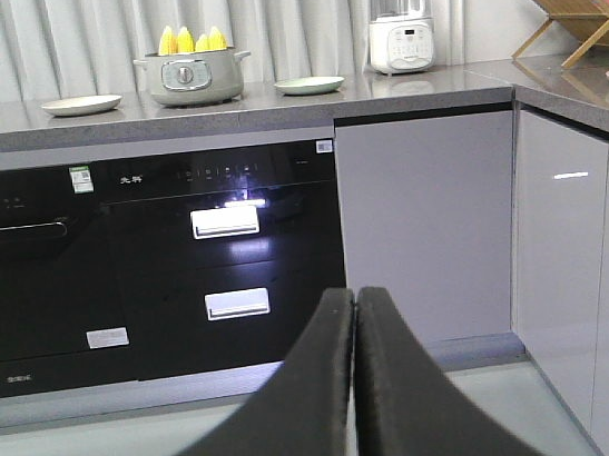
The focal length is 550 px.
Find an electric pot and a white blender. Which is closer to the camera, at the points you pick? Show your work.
Electric pot: at (206, 77), depth ≈ 140.8 cm
White blender: at (402, 47), depth ≈ 175.9 cm
Comparison: 140.8 < 175.9
Closer: electric pot
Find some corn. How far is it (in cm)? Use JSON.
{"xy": [167, 46], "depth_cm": 151.2}
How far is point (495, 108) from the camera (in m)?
1.414
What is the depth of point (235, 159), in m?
1.386
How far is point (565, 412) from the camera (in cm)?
144.5
